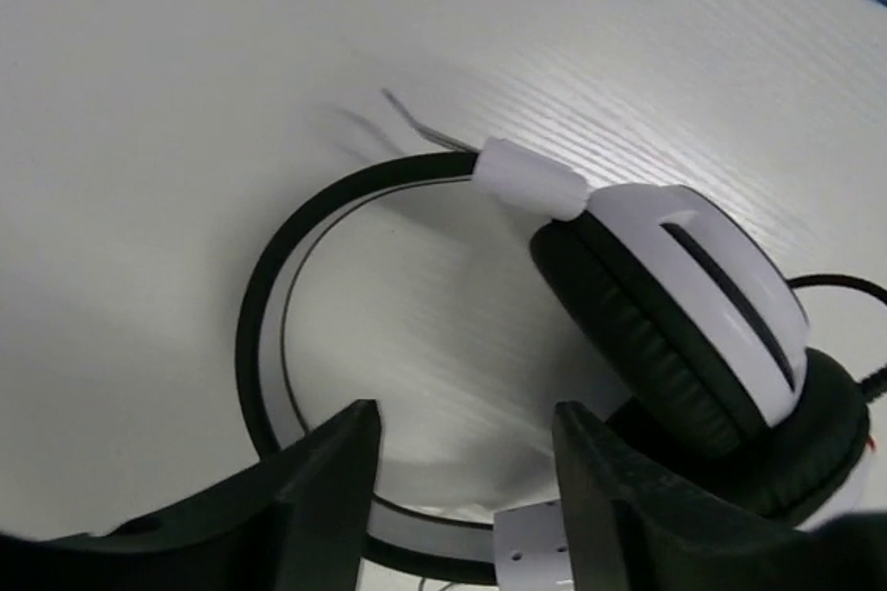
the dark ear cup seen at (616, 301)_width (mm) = 25
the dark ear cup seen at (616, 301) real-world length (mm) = 83
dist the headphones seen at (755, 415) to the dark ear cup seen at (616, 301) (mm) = 51
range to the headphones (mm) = 170
